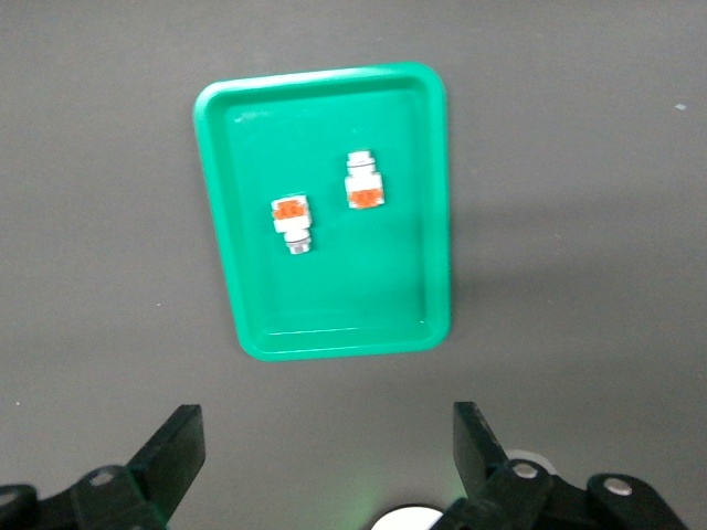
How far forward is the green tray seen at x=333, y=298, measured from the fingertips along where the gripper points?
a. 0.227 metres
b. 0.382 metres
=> b.
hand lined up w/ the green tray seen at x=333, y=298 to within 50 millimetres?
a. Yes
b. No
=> a.
